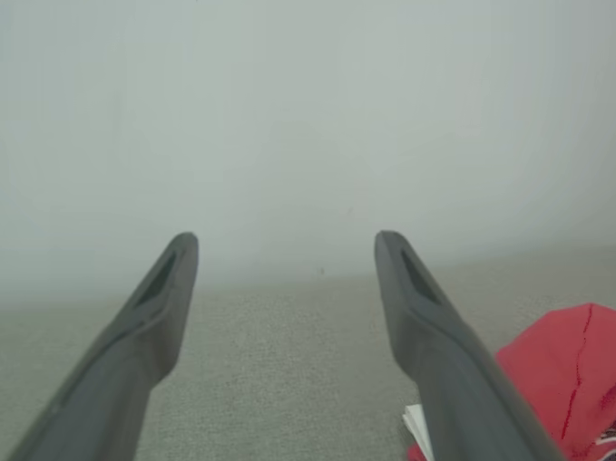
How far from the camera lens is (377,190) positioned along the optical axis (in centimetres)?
57.6

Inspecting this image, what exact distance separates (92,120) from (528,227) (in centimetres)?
61.9

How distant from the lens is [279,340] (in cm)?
34.9

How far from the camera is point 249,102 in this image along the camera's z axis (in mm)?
476

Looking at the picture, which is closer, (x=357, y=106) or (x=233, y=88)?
(x=233, y=88)

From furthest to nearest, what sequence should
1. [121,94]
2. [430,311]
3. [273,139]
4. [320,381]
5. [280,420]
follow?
[273,139] → [121,94] → [320,381] → [280,420] → [430,311]

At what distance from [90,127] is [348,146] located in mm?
291

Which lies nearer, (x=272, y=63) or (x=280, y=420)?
(x=280, y=420)

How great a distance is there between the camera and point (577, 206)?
2.264ft

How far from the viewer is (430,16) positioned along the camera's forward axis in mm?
492

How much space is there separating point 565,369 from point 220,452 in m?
0.196

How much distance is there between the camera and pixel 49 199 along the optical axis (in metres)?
0.457

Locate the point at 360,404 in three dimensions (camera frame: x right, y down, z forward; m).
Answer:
(0.035, 0.119, 0.299)

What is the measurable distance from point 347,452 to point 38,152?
16.15 inches

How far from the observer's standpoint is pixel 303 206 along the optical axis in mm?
555

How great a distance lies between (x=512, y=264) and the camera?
506 mm

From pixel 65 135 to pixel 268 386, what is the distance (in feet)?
1.089

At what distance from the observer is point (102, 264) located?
508 mm

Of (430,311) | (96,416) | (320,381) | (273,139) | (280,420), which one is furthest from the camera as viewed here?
(273,139)

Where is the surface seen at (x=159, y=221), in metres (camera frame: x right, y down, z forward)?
(-0.177, -0.011, 0.506)

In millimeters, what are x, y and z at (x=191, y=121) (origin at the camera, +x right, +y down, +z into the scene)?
(-127, -119, 466)

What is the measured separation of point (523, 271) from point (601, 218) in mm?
330
